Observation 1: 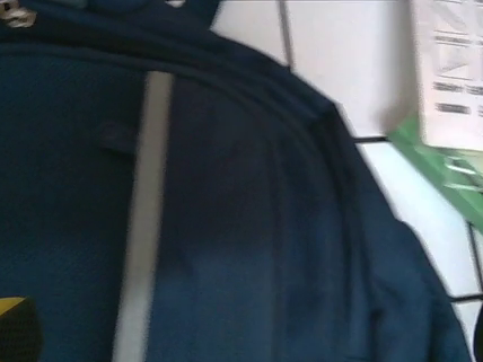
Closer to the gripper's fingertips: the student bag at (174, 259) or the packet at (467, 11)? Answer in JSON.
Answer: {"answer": "student bag"}
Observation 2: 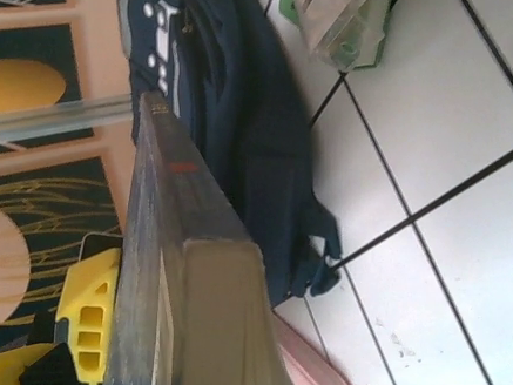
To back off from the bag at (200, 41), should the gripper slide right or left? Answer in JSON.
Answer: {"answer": "right"}
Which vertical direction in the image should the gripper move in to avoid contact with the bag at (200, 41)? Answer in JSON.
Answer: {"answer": "down"}
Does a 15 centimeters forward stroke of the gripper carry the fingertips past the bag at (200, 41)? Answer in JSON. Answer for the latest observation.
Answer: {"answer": false}
